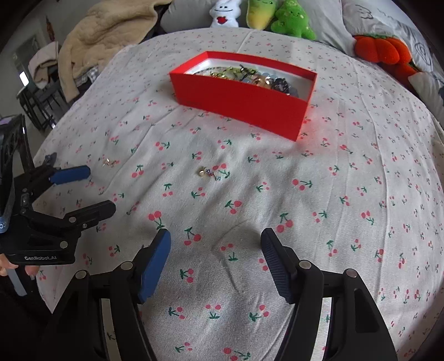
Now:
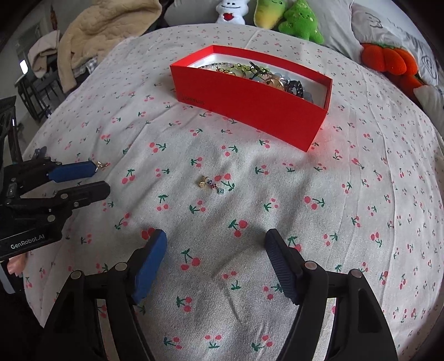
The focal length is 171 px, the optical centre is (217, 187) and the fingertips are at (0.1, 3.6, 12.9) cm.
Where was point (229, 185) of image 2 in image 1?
[225, 173]
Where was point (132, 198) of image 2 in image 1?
[141, 189]
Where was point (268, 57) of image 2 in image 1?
[258, 58]
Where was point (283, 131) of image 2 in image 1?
[272, 125]
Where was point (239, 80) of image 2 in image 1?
[231, 83]
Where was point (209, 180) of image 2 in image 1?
[208, 169]
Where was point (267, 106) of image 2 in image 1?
[256, 103]
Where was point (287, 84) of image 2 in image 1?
[273, 82]
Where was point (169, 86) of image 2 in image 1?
[170, 91]
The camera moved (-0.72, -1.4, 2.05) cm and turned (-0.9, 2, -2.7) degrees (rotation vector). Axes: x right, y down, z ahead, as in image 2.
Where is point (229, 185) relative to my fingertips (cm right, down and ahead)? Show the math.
Match in image 1: (225, 173)
Lens distortion: small
Corrected for the turn = (225, 173) rotated by (0.9, -2, 2.7) degrees = (220, 171)
Disparity in y = 171 − 185 = -14 px
Pixels from centre = 171 − 187 = -16 px
Depth = (focal length × move down − pixels from centre × move ahead) ÷ disparity = (171 × (-1.4) − (-16) × 2.05) ÷ (-14) = (-239.4 − (-32.8)) ÷ (-14) = -206.6 ÷ (-14) = 14.8 cm
Right of the camera = (x − centre x) × depth ÷ focal length = (229 − 217) × 14.8 ÷ 171 = 1.0 cm
Down from the camera = (y − centre y) × depth ÷ focal length = (185 − 187) × 14.8 ÷ 171 = -0.2 cm
Offset = (right, down, depth) − fingertips = (1.0, -0.2, 14.8) − (0.1, 3.6, 12.9) = (0.9, -3.8, 1.9) cm
Between the fingers? no
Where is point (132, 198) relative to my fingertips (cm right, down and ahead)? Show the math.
Match in image 1: (141, 189)
Lens distortion: too large to triangulate
Depth ≈ 13.5 cm
Right of the camera ≈ -7.3 cm
Down from the camera ≈ 1.0 cm
Offset = (right, down, depth) − fingertips = (-7.3, 1.0, 13.5) − (0.1, 3.6, 12.9) = (-7.4, -2.6, 0.6) cm
Between the fingers? no
